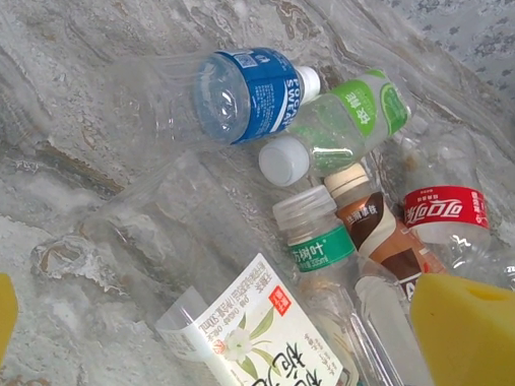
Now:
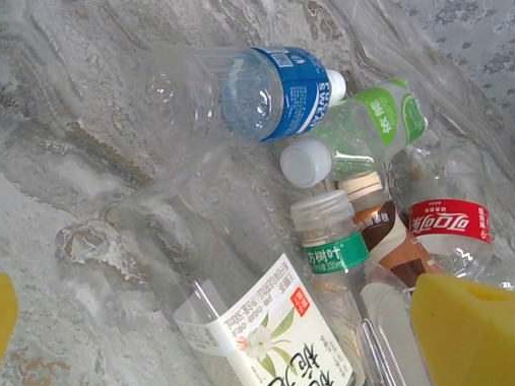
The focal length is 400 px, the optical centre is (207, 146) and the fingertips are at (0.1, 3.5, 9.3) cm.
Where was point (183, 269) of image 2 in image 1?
[164, 277]
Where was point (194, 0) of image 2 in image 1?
[162, 12]
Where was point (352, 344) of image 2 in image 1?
[343, 341]
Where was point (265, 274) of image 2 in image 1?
[240, 275]
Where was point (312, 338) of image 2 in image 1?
[295, 337]
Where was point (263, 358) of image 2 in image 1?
[243, 360]
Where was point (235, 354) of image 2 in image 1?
[213, 358]
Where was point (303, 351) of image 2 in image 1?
[286, 351]
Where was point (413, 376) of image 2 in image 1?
[412, 371]
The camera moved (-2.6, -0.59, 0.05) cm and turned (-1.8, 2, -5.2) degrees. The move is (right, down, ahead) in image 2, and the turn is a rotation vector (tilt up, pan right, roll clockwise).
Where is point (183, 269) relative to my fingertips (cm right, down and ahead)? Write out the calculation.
In image 1: (164, 277)
Lens distortion: small
Corrected for the turn = (164, 277) rotated by (1.8, -2, 5.2) degrees = (139, 259)
Parallax in x = 139 − 183 = -44 px
Pixels from centre = 139 − 207 = -68 px
Depth = (focal length × move right − pixels from centre × move ahead) ÷ parallax = (400 × (-2.6) − (-68) × 0.05) ÷ (-44) = (-1040 − (-3.4)) ÷ (-44) = -1036.6 ÷ (-44) = 23.6 cm
Right of the camera = (x − centre x) × depth ÷ focal length = (183 − 207) × 23.6 ÷ 400 = -1.4 cm
Down from the camera = (y − centre y) × depth ÷ focal length = (269 − 146) × 23.6 ÷ 400 = 7.3 cm
From the fingertips = (right, down, depth) − fingertips = (-1.4, 7.3, 23.6) − (0.1, 3.5, 9.3) = (-1.5, 3.8, 14.3) cm
Between the fingers? no
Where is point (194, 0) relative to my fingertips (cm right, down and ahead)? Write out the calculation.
In image 1: (162, 12)
Lens distortion: small
Corrected for the turn = (162, 12) rotated by (1.8, -2, 5.2) degrees = (160, -7)
Parallax in x = 160 − 194 = -34 px
Pixels from centre = 160 − 207 = -47 px
Depth = (focal length × move right − pixels from centre × move ahead) ÷ parallax = (400 × (-2.6) − (-47) × 0.05) ÷ (-34) = (-1040 − (-2.35)) ÷ (-34) = -1037.65 ÷ (-34) = 30.5 cm
Right of the camera = (x − centre x) × depth ÷ focal length = (194 − 207) × 30.5 ÷ 400 = -1.0 cm
Down from the camera = (y − centre y) × depth ÷ focal length = (0 − 146) × 30.5 ÷ 400 = -11.1 cm
From the fingertips = (right, down, depth) − fingertips = (-1.0, -11.1, 30.5) − (0.1, 3.5, 9.3) = (-1.1, -14.6, 21.2) cm
Between the fingers? no
